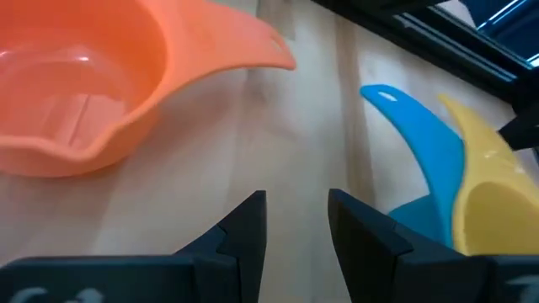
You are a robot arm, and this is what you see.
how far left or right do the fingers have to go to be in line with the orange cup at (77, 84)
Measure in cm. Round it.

left 9

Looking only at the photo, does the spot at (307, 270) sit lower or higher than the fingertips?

lower

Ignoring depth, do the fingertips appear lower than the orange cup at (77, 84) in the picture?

yes

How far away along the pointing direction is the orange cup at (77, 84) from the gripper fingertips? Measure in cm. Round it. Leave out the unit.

2

